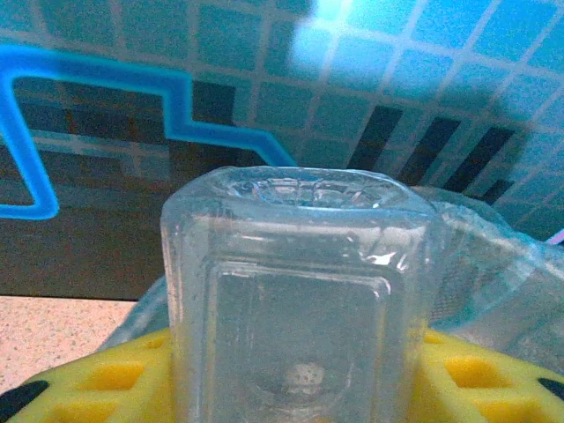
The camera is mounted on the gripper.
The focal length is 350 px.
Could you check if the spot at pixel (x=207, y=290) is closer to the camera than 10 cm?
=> Yep.
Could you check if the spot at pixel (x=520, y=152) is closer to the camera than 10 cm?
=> Nope.
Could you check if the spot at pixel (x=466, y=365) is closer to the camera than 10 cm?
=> Yep.
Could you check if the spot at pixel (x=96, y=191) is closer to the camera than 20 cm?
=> Nope.
